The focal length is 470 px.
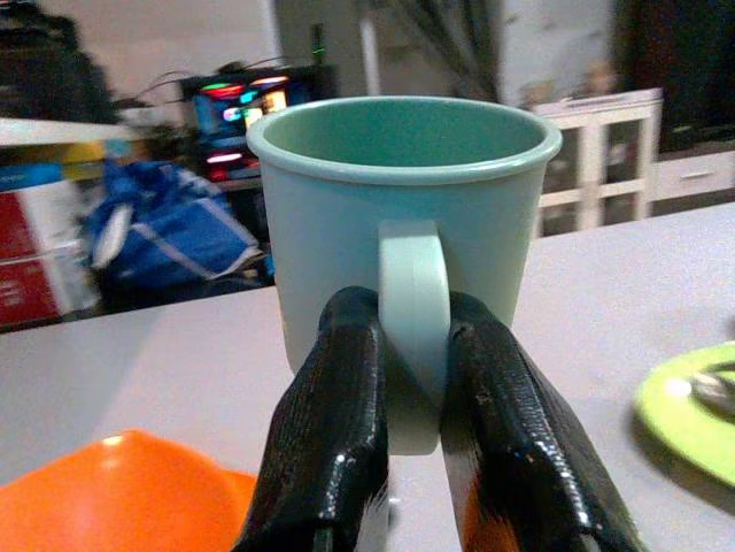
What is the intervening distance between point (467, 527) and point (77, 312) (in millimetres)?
858

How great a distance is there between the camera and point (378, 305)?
0.089m

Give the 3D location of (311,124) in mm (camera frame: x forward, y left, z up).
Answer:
(152, 18, 47)

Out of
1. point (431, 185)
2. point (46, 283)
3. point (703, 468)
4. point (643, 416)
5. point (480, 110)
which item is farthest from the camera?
point (46, 283)

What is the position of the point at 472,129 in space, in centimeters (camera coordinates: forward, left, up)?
(15.4, -3.5, 4.7)

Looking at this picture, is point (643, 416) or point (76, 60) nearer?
point (643, 416)

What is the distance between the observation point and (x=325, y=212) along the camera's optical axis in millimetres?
103

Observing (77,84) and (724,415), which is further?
(77,84)

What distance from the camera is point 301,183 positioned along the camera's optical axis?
0.104 metres

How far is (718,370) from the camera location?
0.364 metres

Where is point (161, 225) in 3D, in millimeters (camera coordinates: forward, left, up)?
(824, 365, 78)

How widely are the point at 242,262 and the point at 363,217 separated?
0.807 meters

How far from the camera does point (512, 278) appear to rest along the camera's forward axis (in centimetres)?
12.5

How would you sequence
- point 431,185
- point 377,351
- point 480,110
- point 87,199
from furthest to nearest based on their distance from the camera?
point 87,199, point 480,110, point 431,185, point 377,351

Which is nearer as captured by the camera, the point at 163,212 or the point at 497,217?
the point at 497,217

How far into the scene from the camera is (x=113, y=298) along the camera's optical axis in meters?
0.834

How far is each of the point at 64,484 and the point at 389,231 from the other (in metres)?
0.291

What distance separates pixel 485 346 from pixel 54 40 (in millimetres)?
1179

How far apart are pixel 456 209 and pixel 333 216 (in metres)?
0.027

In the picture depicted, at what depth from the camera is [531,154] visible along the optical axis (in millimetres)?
103

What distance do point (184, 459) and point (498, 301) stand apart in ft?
0.764

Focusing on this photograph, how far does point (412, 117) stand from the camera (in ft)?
0.526

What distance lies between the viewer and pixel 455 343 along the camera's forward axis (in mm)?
76
